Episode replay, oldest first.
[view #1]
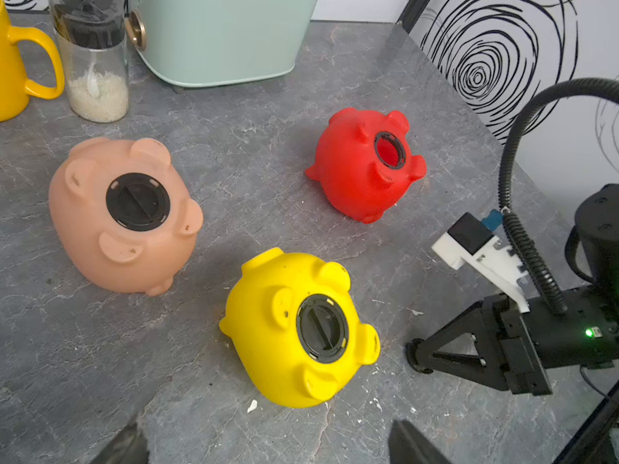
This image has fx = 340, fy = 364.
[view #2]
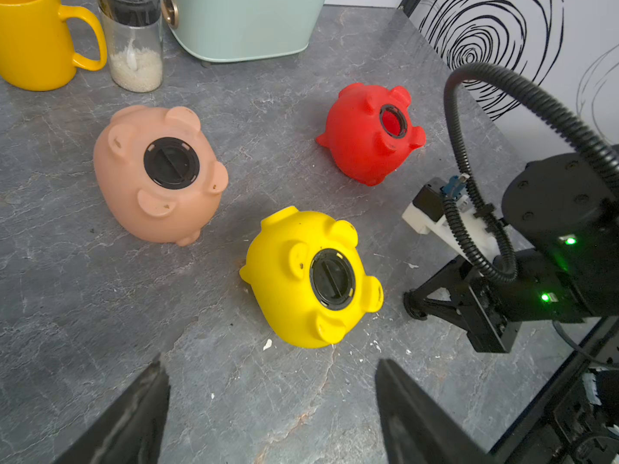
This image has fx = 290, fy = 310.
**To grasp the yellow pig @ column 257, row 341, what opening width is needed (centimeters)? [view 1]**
It measures about 9.6 cm.

